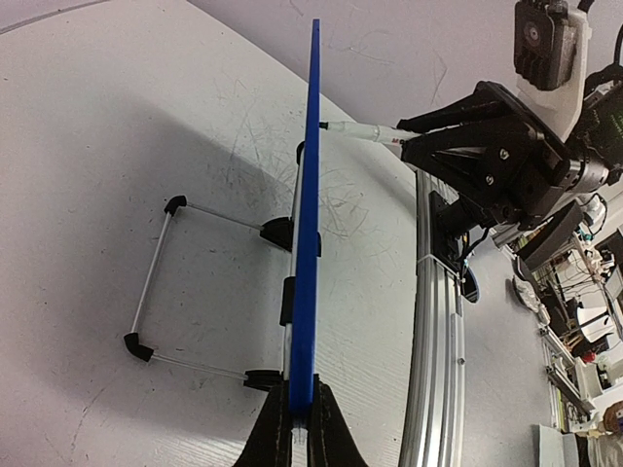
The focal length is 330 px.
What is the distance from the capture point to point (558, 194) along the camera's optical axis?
16.9cm

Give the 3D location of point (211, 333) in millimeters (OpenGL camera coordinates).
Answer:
(-78, -90, -265)

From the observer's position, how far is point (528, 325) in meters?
0.667

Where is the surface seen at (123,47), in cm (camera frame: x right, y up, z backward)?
(-26.4, 26.4, -38.7)

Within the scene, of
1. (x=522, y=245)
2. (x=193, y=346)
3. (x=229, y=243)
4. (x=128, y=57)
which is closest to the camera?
(x=193, y=346)

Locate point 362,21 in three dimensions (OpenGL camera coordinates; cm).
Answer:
(11.8, 40.9, -56.6)

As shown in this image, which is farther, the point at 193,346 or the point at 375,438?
the point at 375,438

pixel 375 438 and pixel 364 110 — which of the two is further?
pixel 364 110

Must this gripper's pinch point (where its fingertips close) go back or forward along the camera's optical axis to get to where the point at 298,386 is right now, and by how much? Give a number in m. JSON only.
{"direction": "back", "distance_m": 0.017}

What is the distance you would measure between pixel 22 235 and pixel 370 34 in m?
0.654

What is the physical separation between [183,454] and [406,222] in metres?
0.490

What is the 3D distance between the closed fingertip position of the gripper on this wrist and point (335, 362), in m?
0.245

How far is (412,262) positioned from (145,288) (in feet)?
1.305

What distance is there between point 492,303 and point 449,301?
0.193 m

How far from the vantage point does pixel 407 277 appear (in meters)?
0.474

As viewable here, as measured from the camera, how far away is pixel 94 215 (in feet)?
0.832

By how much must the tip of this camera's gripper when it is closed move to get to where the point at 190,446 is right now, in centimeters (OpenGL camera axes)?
(-8.5, -11.2, -10.8)

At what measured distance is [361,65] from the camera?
622mm

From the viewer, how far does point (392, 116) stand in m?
0.678

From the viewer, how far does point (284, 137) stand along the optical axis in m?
0.485

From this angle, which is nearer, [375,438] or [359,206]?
[375,438]

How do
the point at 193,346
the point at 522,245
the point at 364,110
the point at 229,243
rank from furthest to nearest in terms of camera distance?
the point at 522,245, the point at 364,110, the point at 229,243, the point at 193,346

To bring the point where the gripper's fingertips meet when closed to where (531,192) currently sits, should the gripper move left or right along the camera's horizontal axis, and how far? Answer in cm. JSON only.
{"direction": "right", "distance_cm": 14.8}

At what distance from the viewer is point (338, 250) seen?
1.366 feet

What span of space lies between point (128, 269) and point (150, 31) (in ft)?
1.379

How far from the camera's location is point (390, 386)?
1.123 feet

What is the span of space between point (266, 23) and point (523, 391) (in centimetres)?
92.2
